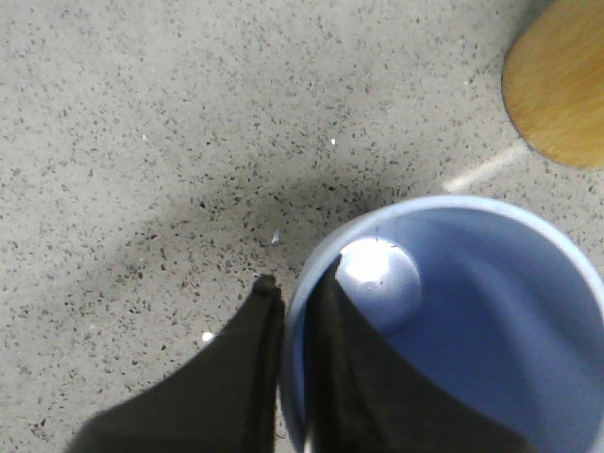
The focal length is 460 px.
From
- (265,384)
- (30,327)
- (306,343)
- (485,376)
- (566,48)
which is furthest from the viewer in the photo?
(30,327)

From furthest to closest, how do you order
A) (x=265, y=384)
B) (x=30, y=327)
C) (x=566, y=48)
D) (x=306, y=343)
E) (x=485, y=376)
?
1. (x=30, y=327)
2. (x=566, y=48)
3. (x=485, y=376)
4. (x=306, y=343)
5. (x=265, y=384)

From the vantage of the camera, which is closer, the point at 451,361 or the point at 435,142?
the point at 451,361

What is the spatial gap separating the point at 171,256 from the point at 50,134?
0.08 metres

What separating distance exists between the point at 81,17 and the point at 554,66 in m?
0.21

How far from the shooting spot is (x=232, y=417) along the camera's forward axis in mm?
60

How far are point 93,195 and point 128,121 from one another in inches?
1.51

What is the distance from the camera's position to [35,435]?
201mm

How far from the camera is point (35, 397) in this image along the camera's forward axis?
0.20 meters

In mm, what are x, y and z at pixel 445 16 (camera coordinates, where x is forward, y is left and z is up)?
(231, -71, 94)

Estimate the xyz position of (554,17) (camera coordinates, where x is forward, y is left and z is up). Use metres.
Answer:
(0.187, -0.101, 0.076)

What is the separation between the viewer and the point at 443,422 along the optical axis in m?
0.06

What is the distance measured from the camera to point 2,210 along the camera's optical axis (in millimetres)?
213

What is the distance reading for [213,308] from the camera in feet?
0.69

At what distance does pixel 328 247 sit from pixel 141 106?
0.15 m

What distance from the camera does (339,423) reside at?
0.239 ft

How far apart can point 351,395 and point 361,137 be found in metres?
0.16

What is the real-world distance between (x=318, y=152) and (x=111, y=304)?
4.60 inches

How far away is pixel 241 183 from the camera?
218mm

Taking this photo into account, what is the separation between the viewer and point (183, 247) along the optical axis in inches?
8.38

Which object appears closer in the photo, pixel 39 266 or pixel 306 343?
pixel 306 343

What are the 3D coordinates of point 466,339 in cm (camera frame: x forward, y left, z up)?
(16.0, -5.6, -4.6)

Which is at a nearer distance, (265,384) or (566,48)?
(265,384)
